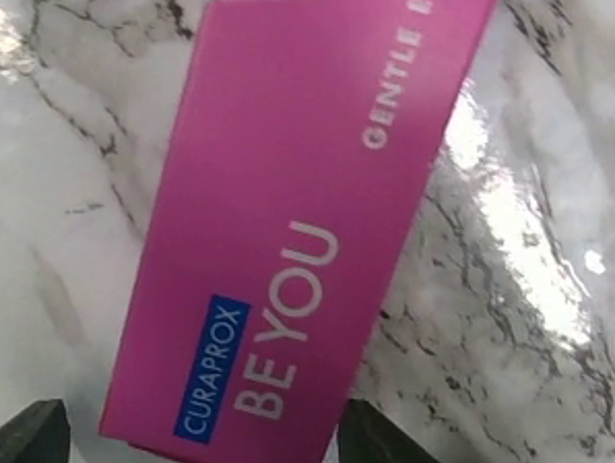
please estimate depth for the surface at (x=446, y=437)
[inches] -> approximately 6.1in
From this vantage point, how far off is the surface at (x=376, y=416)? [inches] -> approximately 5.2in
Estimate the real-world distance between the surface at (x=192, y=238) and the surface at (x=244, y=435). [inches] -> approximately 1.2in
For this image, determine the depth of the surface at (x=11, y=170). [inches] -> approximately 5.4in
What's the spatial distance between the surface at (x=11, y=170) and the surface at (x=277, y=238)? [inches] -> approximately 2.3in
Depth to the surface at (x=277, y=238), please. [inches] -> approximately 4.2in
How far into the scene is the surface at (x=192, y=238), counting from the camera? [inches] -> approximately 4.2in
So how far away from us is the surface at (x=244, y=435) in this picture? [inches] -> approximately 4.5in
